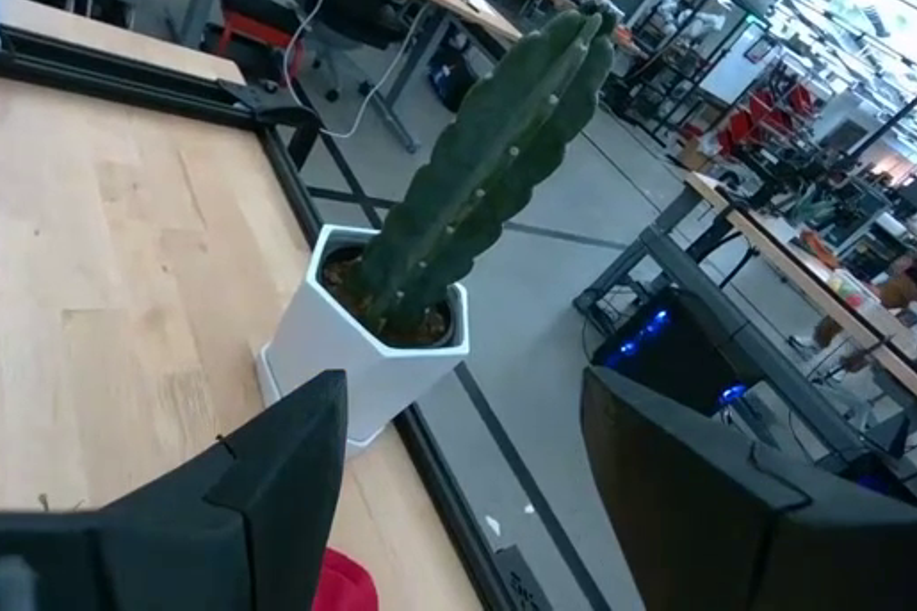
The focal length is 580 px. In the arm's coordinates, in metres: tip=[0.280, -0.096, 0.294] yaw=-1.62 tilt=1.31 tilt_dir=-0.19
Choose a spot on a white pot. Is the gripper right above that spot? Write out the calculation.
White pot: at (323, 341)
Spot straight below the gripper: below the image
Error right in the image: about 0.029 m
Error up in the image: about 0.220 m
Image right, in the arm's axes = (cos(yaw), sin(yaw)) = (cos(-1.62), sin(-1.62)) = (-0.049, -0.999)
Image up, in the arm's axes = (-sin(yaw), cos(yaw)) = (0.999, -0.049)
Move = error right * image right + error up * image up = 0.029 * (-0.049, -0.999) + 0.220 * (0.999, -0.049) = (0.218, -0.040) m
Target = tip + move = (0.280, -0.096) + (0.218, -0.040) = (0.498, -0.136) m
Distance to move = sqrt(0.218^2 + (-0.040)^2) = 0.222 m
Lined up (within 0.02 m)? 0.222 >= 0.02, so no
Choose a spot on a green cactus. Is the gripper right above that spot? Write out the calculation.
Green cactus: at (529, 105)
Spot straight below the gripper: below the image
Error right in the image: about 0.067 m
Error up in the image: about 0.247 m
Image right, in the arm's axes = (cos(yaw), sin(yaw)) = (cos(-1.62), sin(-1.62)) = (-0.049, -0.999)
Image up, in the arm's axes = (-sin(yaw), cos(yaw)) = (0.999, -0.049)
Move = error right * image right + error up * image up = 0.067 * (-0.049, -0.999) + 0.247 * (0.999, -0.049) = (0.243, -0.079) m
Target = tip + move = (0.280, -0.096) + (0.243, -0.079) = (0.523, -0.175) m
Distance to move = sqrt(0.243^2 + (-0.079)^2) = 0.256 m
Lined up (within 0.02 m)? 0.256 >= 0.02, so no
